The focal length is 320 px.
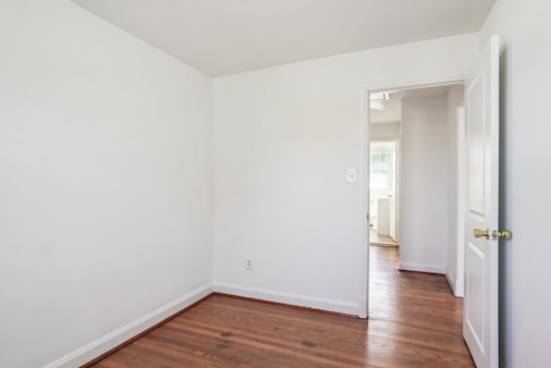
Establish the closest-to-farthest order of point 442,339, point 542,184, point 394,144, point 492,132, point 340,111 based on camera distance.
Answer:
point 542,184 < point 492,132 < point 442,339 < point 340,111 < point 394,144

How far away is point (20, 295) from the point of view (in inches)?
67.7

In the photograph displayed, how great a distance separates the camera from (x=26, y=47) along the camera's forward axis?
1734mm

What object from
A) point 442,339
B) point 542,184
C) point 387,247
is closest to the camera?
point 542,184

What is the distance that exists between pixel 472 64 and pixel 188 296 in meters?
3.16

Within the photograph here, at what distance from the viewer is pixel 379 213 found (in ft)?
23.7

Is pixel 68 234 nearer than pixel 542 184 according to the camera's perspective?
No

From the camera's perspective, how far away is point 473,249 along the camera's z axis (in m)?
2.24

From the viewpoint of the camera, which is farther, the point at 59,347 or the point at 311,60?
the point at 311,60

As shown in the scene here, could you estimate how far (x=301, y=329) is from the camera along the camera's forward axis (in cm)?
270

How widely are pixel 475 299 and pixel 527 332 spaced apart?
0.54 m

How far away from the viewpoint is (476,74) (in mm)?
2142

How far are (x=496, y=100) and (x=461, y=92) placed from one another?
6.39 feet

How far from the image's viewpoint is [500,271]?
2013 millimetres

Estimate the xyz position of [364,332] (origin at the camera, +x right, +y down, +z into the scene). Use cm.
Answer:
(72, 122, 266)

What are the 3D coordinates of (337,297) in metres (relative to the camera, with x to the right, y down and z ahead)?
(0.57, 1.07, 3.05)

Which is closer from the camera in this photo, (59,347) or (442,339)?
(59,347)

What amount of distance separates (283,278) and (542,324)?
2117 mm

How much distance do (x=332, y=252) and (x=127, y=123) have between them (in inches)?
83.6

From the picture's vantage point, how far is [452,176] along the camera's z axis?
3.91 m

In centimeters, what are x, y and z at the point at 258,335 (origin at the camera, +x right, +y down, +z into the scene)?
(-14, 122, 258)

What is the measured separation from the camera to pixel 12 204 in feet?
5.50

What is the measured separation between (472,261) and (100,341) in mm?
2660
